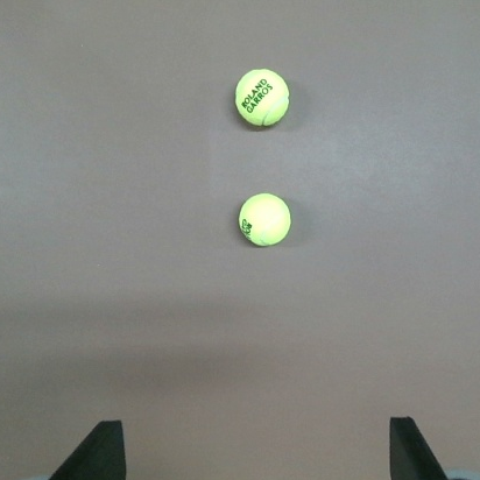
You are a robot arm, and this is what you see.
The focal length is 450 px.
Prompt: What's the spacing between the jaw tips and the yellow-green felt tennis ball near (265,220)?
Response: It's 0.419 m.

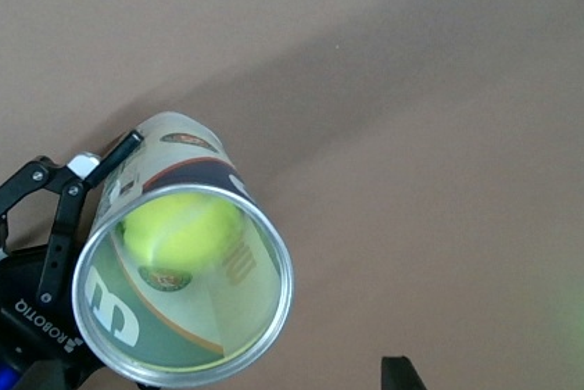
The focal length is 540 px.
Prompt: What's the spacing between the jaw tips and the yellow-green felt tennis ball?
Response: It's 0.095 m.

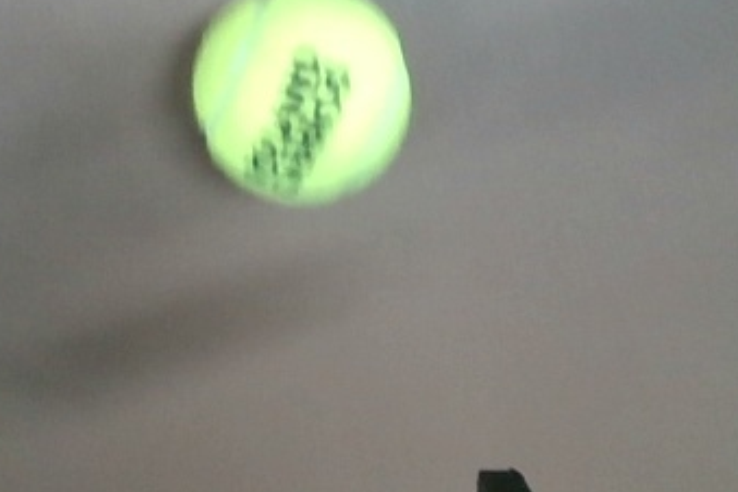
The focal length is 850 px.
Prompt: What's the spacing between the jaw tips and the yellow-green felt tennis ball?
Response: It's 0.114 m.

